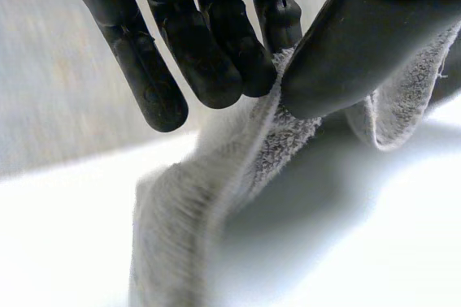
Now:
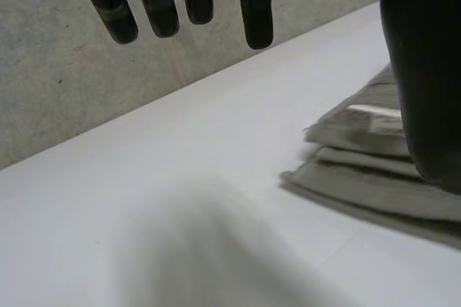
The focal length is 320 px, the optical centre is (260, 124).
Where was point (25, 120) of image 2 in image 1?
[92, 126]
